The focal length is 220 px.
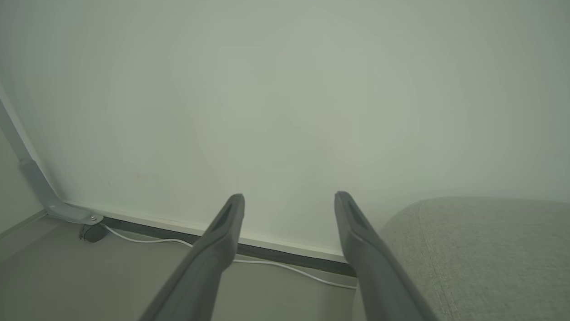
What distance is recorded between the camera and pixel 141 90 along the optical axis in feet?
1.583

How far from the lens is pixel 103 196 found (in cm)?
67.6

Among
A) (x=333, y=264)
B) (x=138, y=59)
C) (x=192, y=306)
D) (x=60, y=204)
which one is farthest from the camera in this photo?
(x=60, y=204)

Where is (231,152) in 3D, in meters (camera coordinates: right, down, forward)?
(-0.117, -0.018, 0.492)

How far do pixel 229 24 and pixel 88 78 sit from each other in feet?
1.212

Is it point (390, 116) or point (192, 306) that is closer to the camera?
point (192, 306)

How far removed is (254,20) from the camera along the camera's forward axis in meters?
0.375

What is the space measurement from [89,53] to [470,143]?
0.757 meters

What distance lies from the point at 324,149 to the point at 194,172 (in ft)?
1.042

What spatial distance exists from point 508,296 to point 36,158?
3.470ft

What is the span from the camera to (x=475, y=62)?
321 mm

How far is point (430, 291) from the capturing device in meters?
0.171

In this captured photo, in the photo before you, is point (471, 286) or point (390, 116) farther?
point (390, 116)

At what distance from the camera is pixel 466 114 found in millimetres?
351

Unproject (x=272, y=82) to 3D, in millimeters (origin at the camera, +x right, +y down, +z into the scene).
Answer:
(-23, -137, 409)

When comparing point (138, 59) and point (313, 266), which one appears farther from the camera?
point (313, 266)

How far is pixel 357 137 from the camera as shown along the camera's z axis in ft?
1.348

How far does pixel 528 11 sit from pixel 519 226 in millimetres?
289

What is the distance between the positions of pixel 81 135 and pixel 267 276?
61.2cm

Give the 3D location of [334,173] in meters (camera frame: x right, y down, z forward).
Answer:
(0.100, 0.027, 0.453)

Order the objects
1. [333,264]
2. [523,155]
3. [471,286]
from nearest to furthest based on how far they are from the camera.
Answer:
[471,286] → [523,155] → [333,264]

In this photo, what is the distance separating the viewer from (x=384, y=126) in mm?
391

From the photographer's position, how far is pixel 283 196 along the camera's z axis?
509mm
